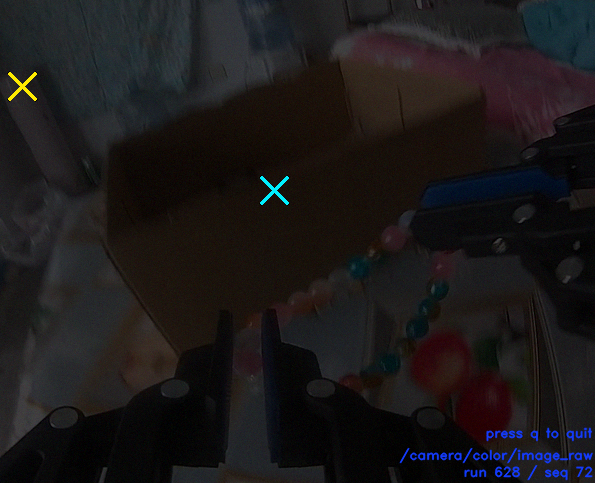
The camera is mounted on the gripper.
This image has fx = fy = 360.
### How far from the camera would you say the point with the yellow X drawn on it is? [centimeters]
132.2

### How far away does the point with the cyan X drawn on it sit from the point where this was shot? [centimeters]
22.4

